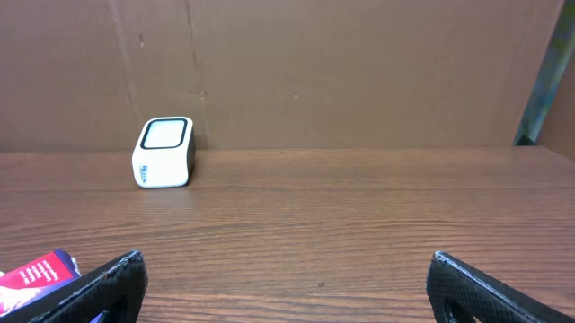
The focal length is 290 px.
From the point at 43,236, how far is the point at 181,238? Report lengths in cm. ~19.1 centimetres.
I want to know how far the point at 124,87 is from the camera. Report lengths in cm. ~59.6 centimetres.
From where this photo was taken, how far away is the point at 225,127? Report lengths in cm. ~63.0 centimetres.
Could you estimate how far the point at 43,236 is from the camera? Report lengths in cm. ~39.1 centimetres.
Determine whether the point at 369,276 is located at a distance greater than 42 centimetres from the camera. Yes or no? No.
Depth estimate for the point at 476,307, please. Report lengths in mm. ~72 millimetres.
